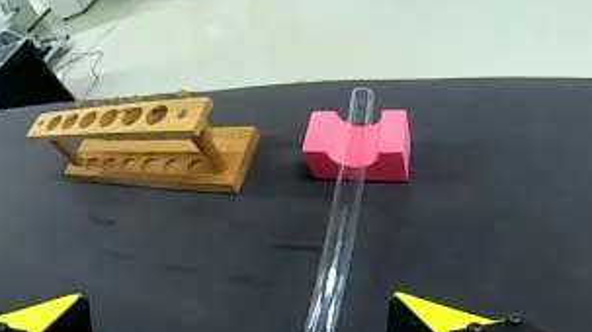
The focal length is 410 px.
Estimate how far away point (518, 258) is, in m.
0.231
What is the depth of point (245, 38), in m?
2.094
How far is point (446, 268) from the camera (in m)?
0.251
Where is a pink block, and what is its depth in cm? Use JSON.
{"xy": [378, 149], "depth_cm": 29.0}
